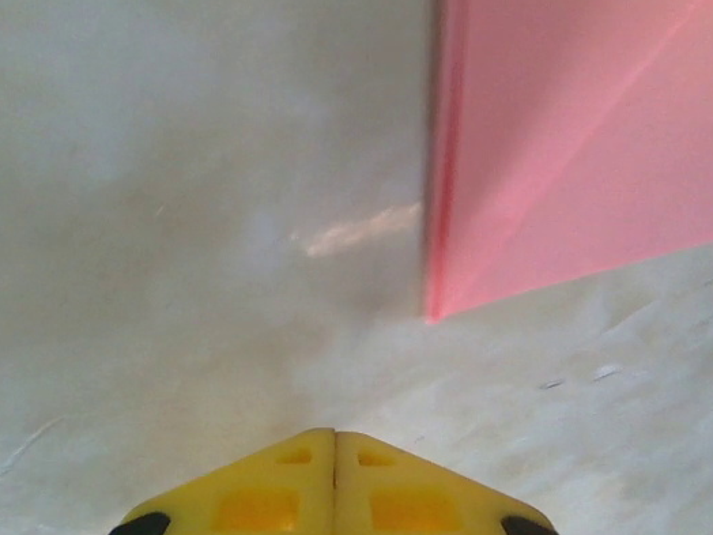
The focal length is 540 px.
- Point (452, 385) vs point (335, 159): is the first one farther from the camera? Write 1 for yes and 0 for no.
- 1
- What's the as-the-crow-flies distance from point (452, 385) to point (191, 444)?
- 2.1 inches
- camera to point (189, 195) distance pls
- 2.8 inches
- Depth of point (191, 444) from the viewer?
- 3.5 inches
- I'm checking: point (338, 82) further than 2 inches from the camera? Write 1 for yes and 0 for no.
- 1
- what depth is point (433, 206) at
- 3.5 inches
